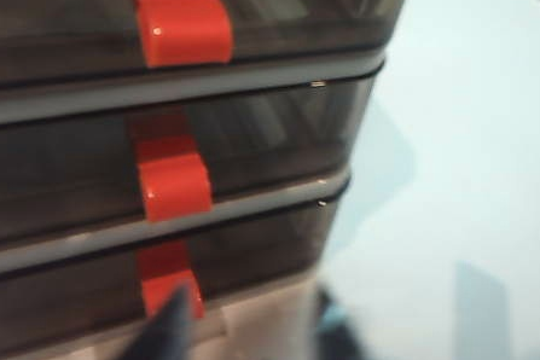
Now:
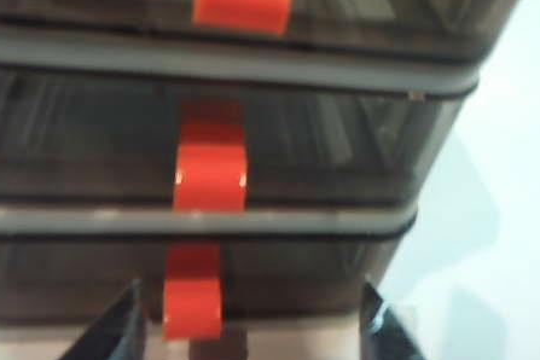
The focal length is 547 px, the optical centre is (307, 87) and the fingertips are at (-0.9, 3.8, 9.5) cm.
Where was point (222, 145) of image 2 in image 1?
[179, 156]
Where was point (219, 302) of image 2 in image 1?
[196, 287]
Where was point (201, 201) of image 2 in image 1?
[172, 208]
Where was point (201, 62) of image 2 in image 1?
[149, 91]
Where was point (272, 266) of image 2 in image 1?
[234, 245]
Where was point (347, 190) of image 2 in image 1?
[289, 168]
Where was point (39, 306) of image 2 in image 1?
[22, 333]
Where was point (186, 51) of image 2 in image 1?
[134, 85]
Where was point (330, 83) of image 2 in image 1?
[264, 85]
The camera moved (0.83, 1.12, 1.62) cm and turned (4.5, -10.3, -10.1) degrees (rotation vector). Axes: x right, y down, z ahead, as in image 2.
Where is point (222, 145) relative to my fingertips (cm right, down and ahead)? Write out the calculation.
In image 1: (179, 156)
Lens distortion: small
With the camera's turn undone = (179, 156) rotated by (-4.5, 10.3, 10.1) degrees = (265, 183)
Disparity in x = 265 - 222 = 43 px
Pixels from centre = 265 - 307 = -42 px
Depth = (focal length × move right - pixels from centre × move ahead) / disparity = (547 × 0.83 - (-42) × 1.62) / 43 = (454.01 - (-68.04)) / 43 = 522.05 / 43 = 12.1 cm
Right of the camera = (x - centre x) × depth / focal length = (222 - 307) × 12.1 / 547 = -1.9 cm
Down from the camera = (y - centre y) × depth / focal length = (145 - 87) × 12.1 / 547 = 1.3 cm
Offset = (right, down, depth) - fingertips = (-1.9, 1.3, 12.1) - (-0.9, 3.8, 9.5) = (-1.0, -2.5, 2.6) cm
Would closing now pinch that exact spot? no
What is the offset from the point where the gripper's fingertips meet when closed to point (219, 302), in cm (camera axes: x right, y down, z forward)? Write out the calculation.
In image 1: (196, 287)
Lens distortion: small
With the camera's turn undone = (196, 287) rotated by (-4.5, 10.3, 10.1) degrees = (256, 317)
Disparity in x = 256 - 219 = 37 px
Pixels from centre = 256 - 307 = -51 px
Depth = (focal length × move right - pixels from centre × move ahead) / disparity = (547 × 0.83 - (-51) × 1.62) / 37 = (454.01 - (-82.62)) / 37 = 536.63 / 37 = 14.5 cm
Right of the camera = (x - centre x) × depth / focal length = (219 - 307) × 14.5 / 547 = -2.3 cm
Down from the camera = (y - centre y) × depth / focal length = (302 - 87) × 14.5 / 547 = 5.7 cm
Offset = (right, down, depth) - fingertips = (-2.3, 5.7, 14.5) - (-0.9, 3.8, 9.5) = (-1.4, 1.9, 5.0) cm
Would closing now pinch that exact spot? no
